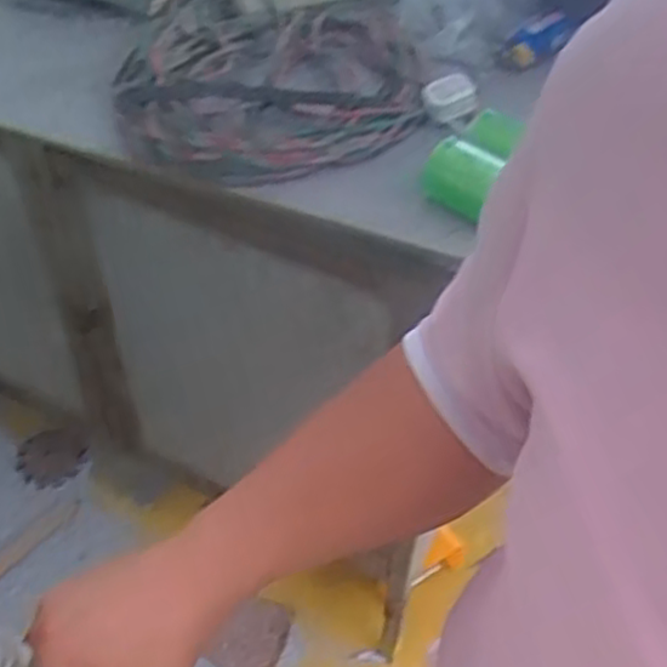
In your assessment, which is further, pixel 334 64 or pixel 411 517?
pixel 334 64

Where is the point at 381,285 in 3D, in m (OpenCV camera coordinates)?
(0.046, -0.046, 0.831)

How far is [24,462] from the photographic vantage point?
169.6 centimetres

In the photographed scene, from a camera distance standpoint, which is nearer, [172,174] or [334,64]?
[172,174]

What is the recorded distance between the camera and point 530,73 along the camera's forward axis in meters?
0.940

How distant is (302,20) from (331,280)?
0.328m

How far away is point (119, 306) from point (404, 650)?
829 mm

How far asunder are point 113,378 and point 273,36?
1.849 ft

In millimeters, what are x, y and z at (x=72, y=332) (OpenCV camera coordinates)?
(-362, -1, 1167)

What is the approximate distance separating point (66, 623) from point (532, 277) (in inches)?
10.84

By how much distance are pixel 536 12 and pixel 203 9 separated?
38.5 centimetres

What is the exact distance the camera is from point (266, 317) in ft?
2.913

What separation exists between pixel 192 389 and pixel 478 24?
0.525 metres

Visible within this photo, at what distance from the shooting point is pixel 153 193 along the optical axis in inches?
33.57

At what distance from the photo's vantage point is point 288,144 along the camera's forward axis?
2.742 ft

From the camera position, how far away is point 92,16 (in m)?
1.020

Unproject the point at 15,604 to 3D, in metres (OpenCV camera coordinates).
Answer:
(-0.582, 0.495, 1.511)

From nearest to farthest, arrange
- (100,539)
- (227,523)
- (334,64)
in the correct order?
(227,523) → (334,64) → (100,539)

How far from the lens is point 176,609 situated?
0.425 meters

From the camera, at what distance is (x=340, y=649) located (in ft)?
4.785

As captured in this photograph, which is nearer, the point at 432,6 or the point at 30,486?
the point at 432,6

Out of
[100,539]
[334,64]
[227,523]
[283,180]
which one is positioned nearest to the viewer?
[227,523]

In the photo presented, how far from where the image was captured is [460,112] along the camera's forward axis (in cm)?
86.3
